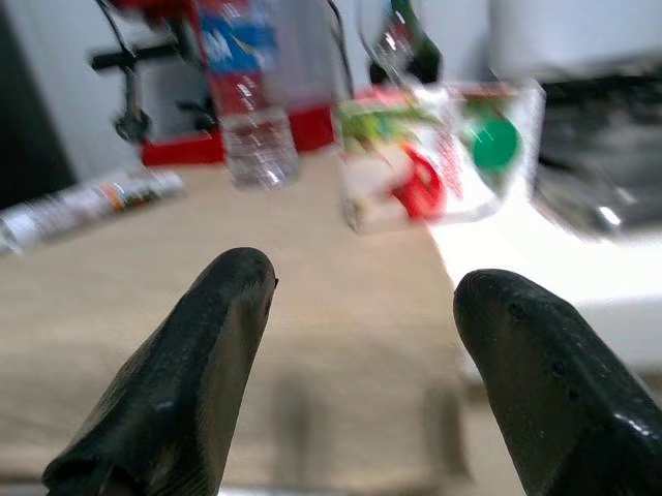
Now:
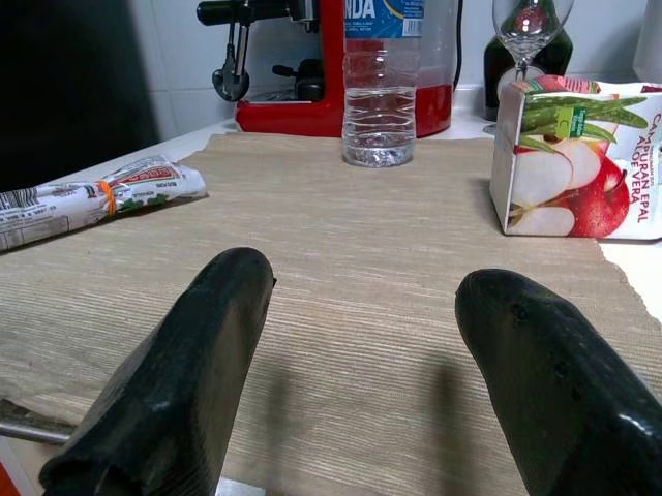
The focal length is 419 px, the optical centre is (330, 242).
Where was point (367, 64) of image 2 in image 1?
[238, 96]
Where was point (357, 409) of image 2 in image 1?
hidden
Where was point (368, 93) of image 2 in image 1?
[245, 122]
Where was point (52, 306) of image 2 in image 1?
out of view
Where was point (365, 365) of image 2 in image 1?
hidden
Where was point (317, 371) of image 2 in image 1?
hidden
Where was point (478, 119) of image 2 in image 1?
hidden
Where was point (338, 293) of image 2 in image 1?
hidden
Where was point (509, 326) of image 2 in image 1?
on the gripper
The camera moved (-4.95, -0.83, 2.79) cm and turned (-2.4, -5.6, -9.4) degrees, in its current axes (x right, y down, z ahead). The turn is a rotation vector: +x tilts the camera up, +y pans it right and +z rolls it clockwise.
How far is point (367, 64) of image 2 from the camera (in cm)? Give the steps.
Same point in image 1: (238, 96)
Lens distortion: small
Corrected for the turn = (238, 96) rotated by (2.4, 5.6, 9.4) degrees = (305, 68)
Parallax in x = 305 − 367 = -62 px
Pixels from centre = 305 − 330 = -25 px
Depth = (focal length × move right − pixels from centre × move ahead) / parallax = (419 × (-4.95) − (-25) × 2.79) / (-62) = (-2074.05 − (-69.75)) / (-62) = -2004.3 / (-62) = 32.3 cm
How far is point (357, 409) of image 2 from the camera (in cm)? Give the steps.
Same point in image 1: hidden, so can't triangulate
Depth ≈ 15.0 cm
